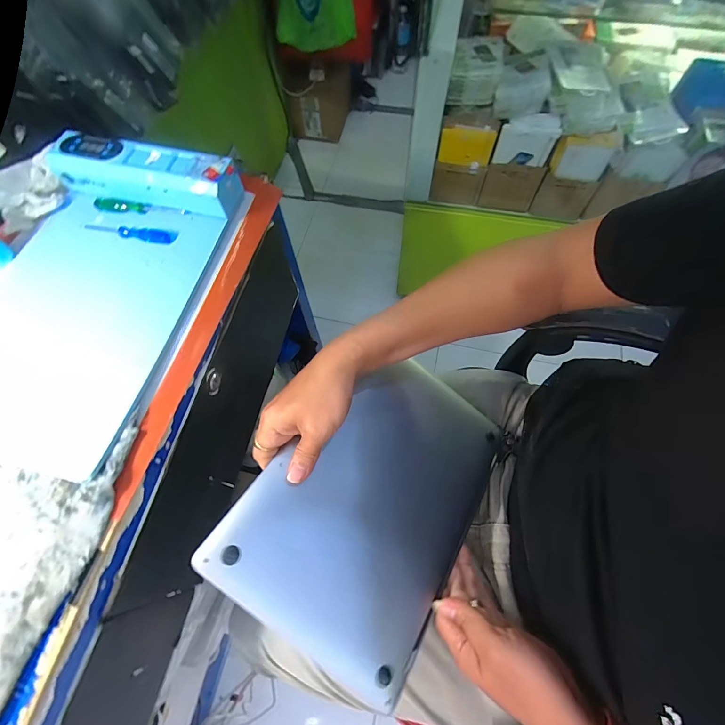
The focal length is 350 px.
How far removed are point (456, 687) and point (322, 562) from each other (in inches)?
8.45

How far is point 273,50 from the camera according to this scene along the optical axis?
1.23 metres

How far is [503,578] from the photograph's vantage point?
0.39 m

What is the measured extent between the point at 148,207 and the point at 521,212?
796 mm

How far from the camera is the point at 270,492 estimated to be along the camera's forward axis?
327mm

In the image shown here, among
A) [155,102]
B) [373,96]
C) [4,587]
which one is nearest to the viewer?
[4,587]

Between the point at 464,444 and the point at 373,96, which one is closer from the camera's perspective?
the point at 464,444

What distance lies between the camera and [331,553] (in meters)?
0.34

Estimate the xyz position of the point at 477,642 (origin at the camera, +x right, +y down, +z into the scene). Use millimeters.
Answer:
(99, 240, 302)

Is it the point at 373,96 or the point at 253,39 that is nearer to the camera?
the point at 253,39

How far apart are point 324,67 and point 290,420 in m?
1.65

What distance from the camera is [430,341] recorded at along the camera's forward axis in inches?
13.87

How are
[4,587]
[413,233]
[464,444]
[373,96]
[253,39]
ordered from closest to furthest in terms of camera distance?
[4,587] → [464,444] → [413,233] → [253,39] → [373,96]

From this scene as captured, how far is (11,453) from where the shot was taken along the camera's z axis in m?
0.31

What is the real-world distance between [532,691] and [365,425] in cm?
25.5

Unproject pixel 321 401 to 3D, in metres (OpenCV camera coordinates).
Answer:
(-0.036, 0.034, 0.309)

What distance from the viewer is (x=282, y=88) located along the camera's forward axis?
1.41m

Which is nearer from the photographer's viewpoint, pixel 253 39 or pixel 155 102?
pixel 155 102

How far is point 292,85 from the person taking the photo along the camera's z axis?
1.42 meters

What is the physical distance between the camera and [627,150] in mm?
709

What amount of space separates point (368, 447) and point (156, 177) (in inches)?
14.83

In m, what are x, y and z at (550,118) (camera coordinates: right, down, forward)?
(0.363, -0.472, 0.682)

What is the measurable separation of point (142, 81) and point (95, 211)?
1.278 ft
